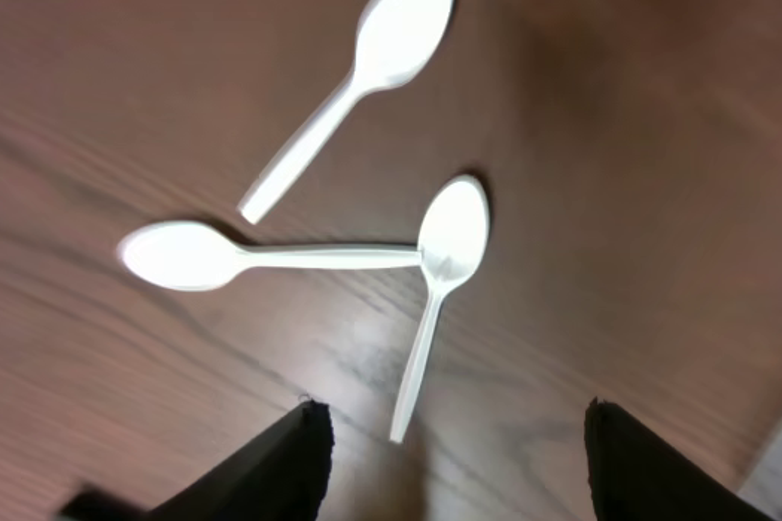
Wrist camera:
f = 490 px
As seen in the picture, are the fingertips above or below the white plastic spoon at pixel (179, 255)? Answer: The fingertips appear below the white plastic spoon at pixel (179, 255) in the picture.
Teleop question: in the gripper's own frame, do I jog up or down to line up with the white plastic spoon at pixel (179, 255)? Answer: Go down.
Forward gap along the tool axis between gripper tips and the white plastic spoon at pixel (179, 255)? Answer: 185 millimeters from the fingertips.
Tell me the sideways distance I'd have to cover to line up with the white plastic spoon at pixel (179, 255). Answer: Around 162 millimeters left.
